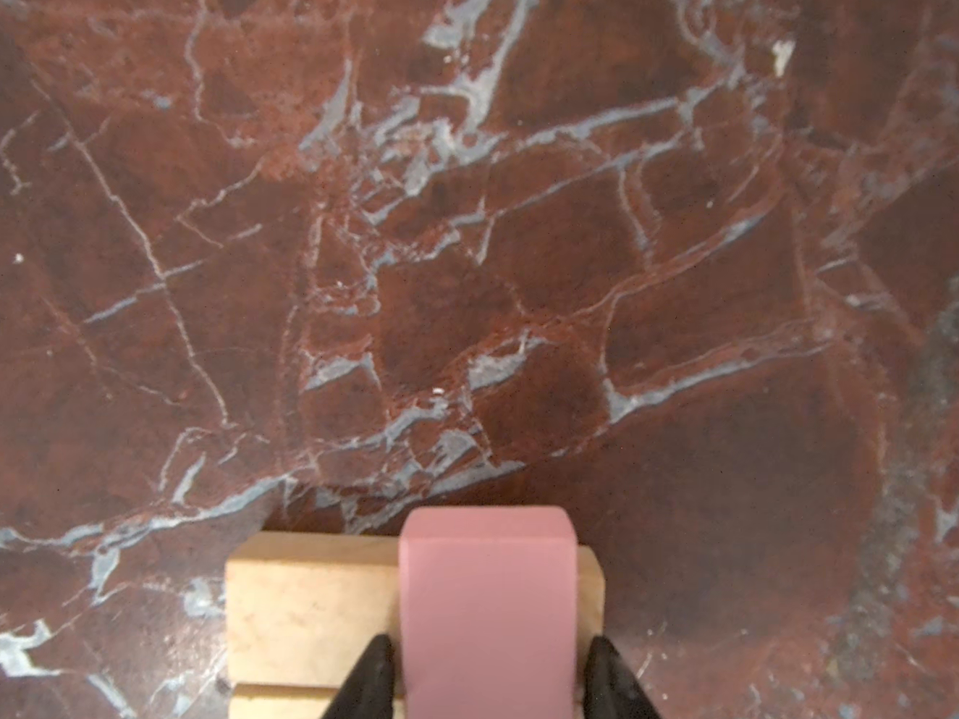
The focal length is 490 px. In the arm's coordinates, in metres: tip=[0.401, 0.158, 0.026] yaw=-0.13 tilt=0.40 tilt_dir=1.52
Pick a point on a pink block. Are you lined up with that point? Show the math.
Pink block: at (489, 563)
Spot straight below the gripper: (478, 659)
Offset right in the image ~ 0.002 m
Offset up in the image ~ 0.022 m
Image right, in the arm's axes = (cos(yaw), sin(yaw)) = (cos(-0.13), sin(-0.13)) = (0.992, -0.130)
Image up, in the arm's axes = (-sin(yaw), cos(yaw)) = (0.130, 0.992)
Move = offset right * image right + offset up * image up = 0.002 * (0.992, -0.130) + 0.022 * (0.130, 0.992) = (0.005, 0.022) m
Target = tip + move = (0.401, 0.158) + (0.005, 0.022) = (0.406, 0.180) m
Distance to move = sqrt(0.005**2 + 0.022**2) = 0.023 m
Lined up (within 0.02 m)? 0.023 >= 0.02, so no
